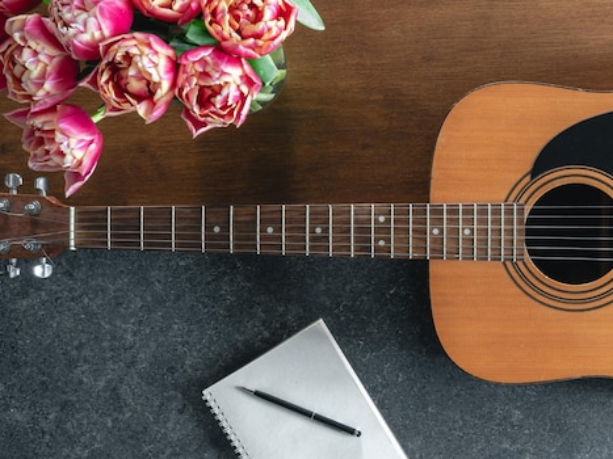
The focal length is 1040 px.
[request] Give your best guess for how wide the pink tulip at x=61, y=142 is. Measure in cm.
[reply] Approximately 6.3 cm.
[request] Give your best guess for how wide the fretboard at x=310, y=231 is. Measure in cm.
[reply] Approximately 4.7 cm.
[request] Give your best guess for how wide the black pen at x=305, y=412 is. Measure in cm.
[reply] Approximately 0.7 cm.
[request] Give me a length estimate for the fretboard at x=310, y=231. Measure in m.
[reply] Looks like 0.455 m.
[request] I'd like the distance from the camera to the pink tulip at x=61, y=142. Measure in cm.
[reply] Somewhere near 84.5 cm.
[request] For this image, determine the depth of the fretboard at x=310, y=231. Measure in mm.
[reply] 1046 mm from the camera.
